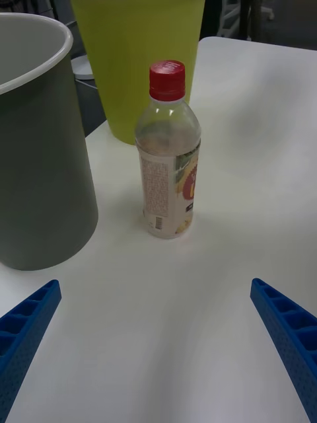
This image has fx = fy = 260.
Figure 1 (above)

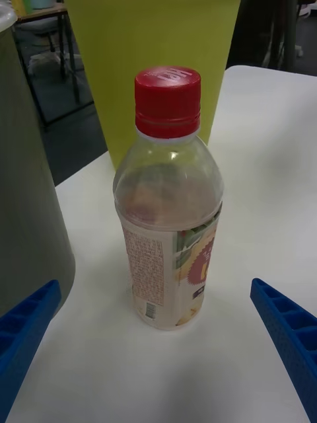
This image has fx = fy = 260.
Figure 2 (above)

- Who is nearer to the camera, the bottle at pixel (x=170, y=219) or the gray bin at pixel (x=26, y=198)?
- I'd say the bottle.
